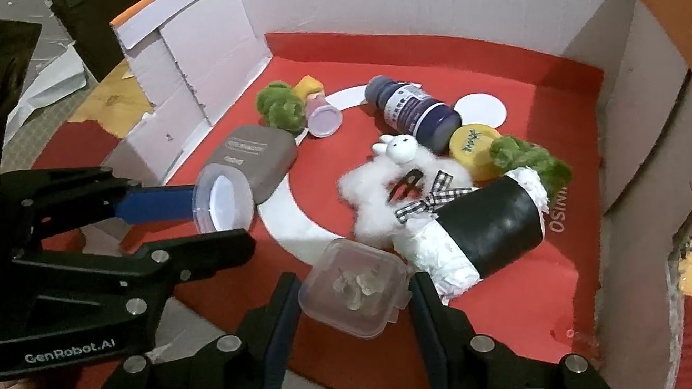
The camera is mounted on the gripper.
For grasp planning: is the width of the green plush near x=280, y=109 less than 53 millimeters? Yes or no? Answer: yes
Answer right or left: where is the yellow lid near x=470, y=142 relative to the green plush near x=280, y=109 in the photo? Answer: right
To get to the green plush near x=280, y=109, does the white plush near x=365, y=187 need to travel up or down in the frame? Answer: up
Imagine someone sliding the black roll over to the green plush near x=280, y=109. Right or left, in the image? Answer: left
